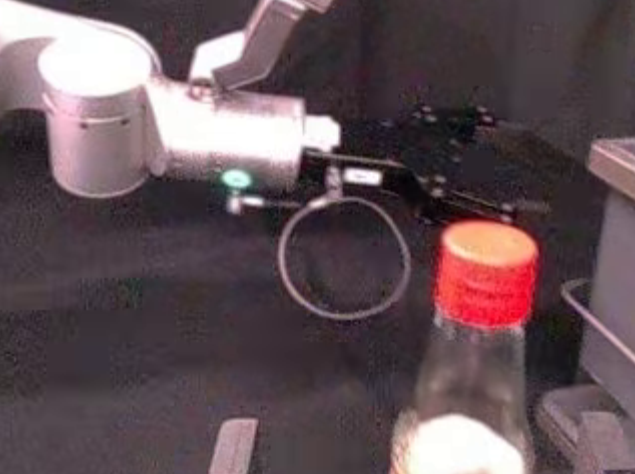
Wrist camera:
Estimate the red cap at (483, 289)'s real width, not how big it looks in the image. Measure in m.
It measures about 0.028 metres.
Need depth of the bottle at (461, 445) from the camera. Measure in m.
Estimated at 0.242 metres.
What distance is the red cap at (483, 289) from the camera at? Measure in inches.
9.1 inches, roughly.
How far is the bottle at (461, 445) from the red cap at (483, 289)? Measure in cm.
Just about 5.1 centimetres.
